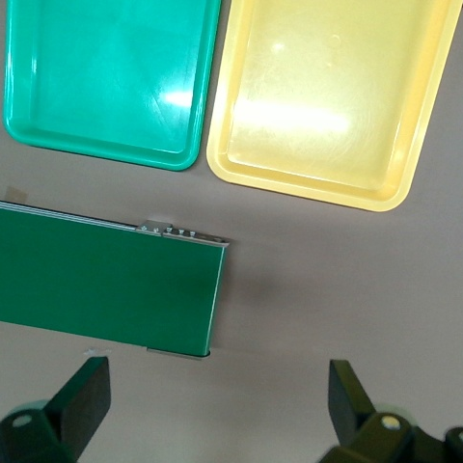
Quick one: in the image, is the green tray at pixel x=106, y=76 right of the yellow tray at pixel x=329, y=82 or left of it? Answer: left
Should the gripper move up or down in the image if it needs to get closer to the yellow tray at pixel x=329, y=82? Answer: up
Can you tell me whether moving the gripper 200mm forward would leave its fingertips short of the green tray at pixel x=106, y=76? Answer: yes
Which vertical image direction should the gripper follow to keep its distance from the green tray at pixel x=106, y=76? Answer: down
